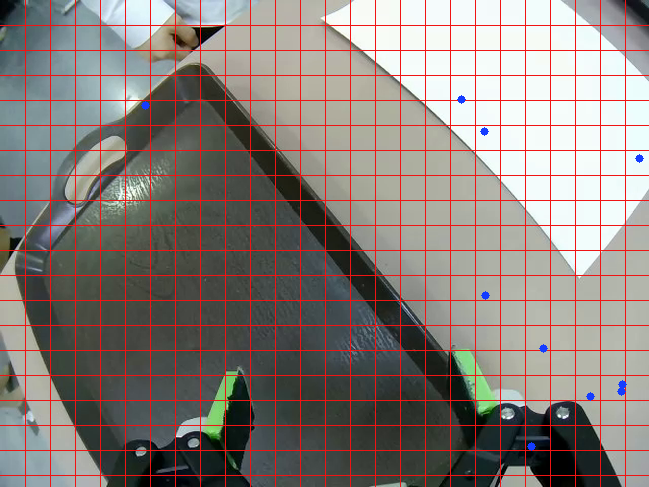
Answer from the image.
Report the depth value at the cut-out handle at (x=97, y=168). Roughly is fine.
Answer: The cut-out handle at (x=97, y=168) sits about 29 cm away.
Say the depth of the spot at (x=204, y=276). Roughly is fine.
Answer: 26 cm or so.
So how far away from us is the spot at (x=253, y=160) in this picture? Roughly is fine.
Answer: I'd say 27 cm.
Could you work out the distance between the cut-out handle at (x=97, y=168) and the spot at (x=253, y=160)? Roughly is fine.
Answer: approx 16 cm
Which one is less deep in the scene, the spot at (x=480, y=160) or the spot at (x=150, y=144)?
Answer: That's the spot at (x=480, y=160).
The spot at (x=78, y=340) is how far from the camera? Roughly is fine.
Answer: I'd estimate 27 cm.
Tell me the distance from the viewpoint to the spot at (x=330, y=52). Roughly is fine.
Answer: It's about 28 cm away.
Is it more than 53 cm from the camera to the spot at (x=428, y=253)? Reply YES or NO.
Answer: NO
